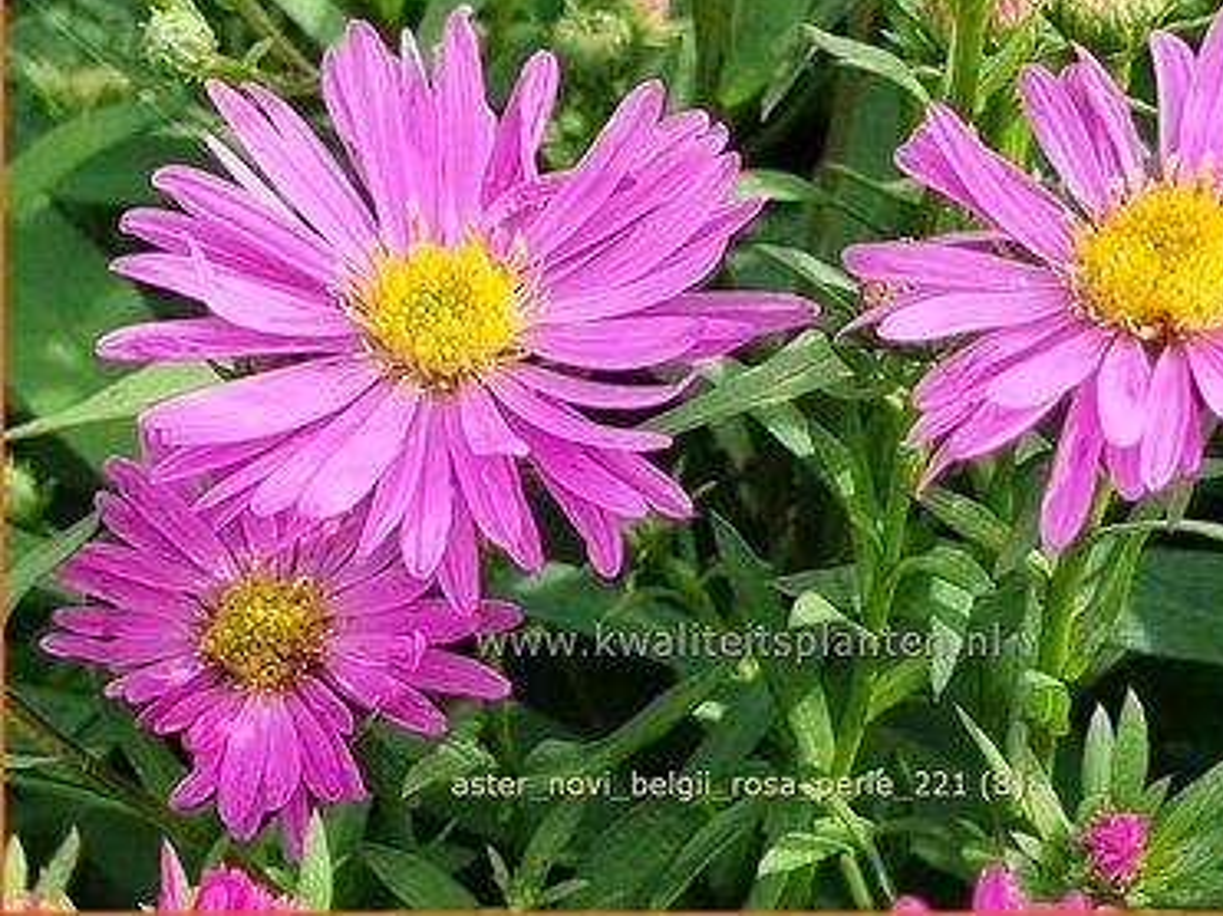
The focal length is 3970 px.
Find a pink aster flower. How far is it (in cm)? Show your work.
Pixel: (436, 304)
Edge pixels: (100, 344), (805, 304)
Apparent size = √((805 − 100)² + (344 − 304)²) = 706 px
Physical size ≈ 4.0 cm
Depth = focal length × physical size ÷ apparent size = 3970 × 4.0 ÷ 706 = 22.5 cm
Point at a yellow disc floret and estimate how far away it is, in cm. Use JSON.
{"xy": [1165, 261], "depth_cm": 21.2}
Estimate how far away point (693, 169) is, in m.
0.22
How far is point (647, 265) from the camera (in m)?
0.22
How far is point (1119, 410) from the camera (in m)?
0.20
